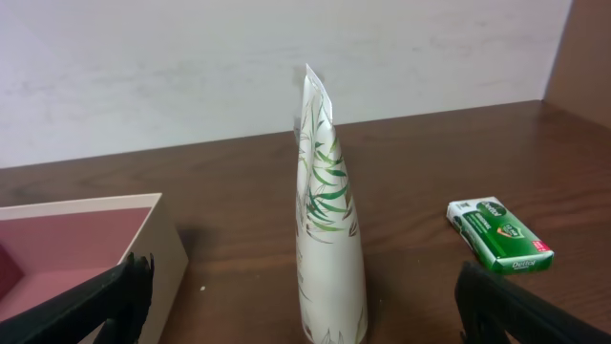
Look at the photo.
The sideways correction needed to align the end effector with the white leaf-printed tube is 0.5 inches right.
The sideways correction needed to align the end effector with the small green box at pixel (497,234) is 7.2 inches right.
Moving straight along its axis, the tool tip reaches the level of the white leaf-printed tube after 2.8 inches.
In the pointing direction, the distance still to close between the jaws and the small green box is 6.6 inches.
